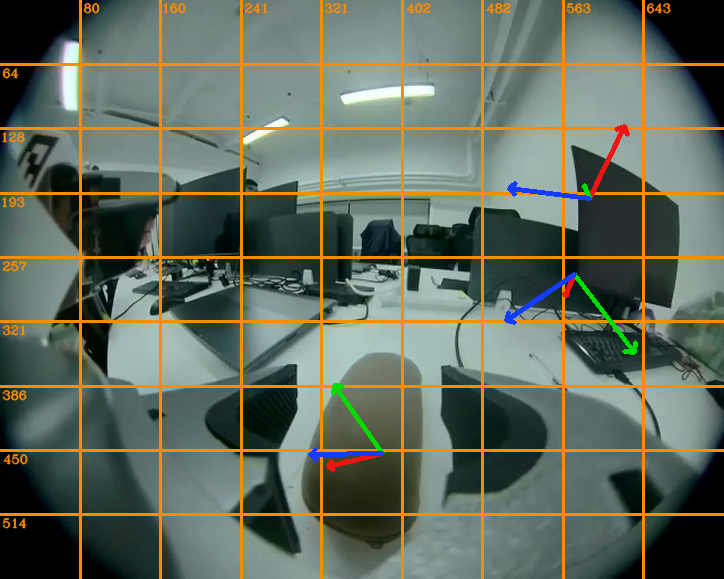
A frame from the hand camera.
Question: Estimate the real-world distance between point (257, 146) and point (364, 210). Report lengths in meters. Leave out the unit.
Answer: 3.83

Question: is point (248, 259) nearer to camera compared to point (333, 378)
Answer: no

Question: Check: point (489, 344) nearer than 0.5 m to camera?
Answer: yes

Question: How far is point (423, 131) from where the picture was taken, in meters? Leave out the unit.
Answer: 2.48

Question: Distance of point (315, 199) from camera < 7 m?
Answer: yes

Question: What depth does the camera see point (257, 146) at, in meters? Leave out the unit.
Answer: 3.58

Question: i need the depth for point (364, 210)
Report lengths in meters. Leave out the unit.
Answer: 3.68

